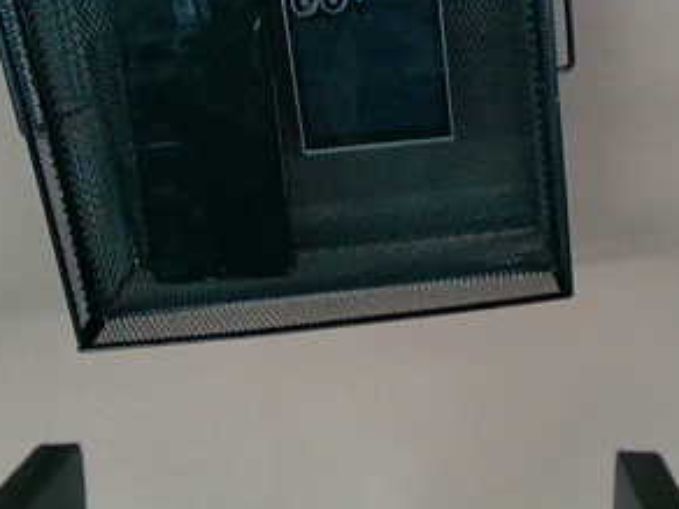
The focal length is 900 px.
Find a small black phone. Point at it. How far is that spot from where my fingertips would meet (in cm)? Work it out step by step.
Where the fingertips would meet: at (358, 472), depth ≈ 16.4 cm
Small black phone: at (191, 19), depth ≈ 41.4 cm
Ahead = object depth - fingertip depth = 41.4 - 16.4 = 25.0 cm
Right of the fingertips ≈ -9.3 cm
Down from the fingertips ≈ -11.8 cm
Distance = √(ahead² + right² + down²) = √(25.0² + (-9.3)² + (-11.8)²) = 29.2 cm
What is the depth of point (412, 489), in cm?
64.2
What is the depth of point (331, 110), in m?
0.45
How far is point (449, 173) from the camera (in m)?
0.57
